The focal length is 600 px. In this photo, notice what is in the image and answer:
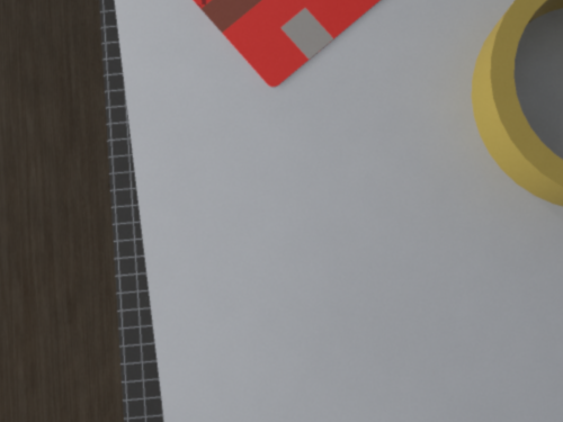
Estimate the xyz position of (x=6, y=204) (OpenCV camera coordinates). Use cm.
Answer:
(-40.6, -1.0, 89.3)

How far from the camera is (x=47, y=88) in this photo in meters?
1.09

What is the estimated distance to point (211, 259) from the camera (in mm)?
235

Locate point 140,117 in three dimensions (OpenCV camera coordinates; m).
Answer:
(-0.057, -0.038, 0.243)

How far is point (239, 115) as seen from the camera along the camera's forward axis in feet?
0.79

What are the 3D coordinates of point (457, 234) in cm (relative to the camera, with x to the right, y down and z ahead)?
(6.9, 0.9, 23.4)

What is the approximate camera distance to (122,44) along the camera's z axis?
0.809 feet

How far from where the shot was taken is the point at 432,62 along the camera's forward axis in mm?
242

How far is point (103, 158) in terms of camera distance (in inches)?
54.42

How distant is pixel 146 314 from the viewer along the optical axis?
52.8cm

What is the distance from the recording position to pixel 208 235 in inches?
9.30

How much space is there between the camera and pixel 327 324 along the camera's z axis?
0.758 ft
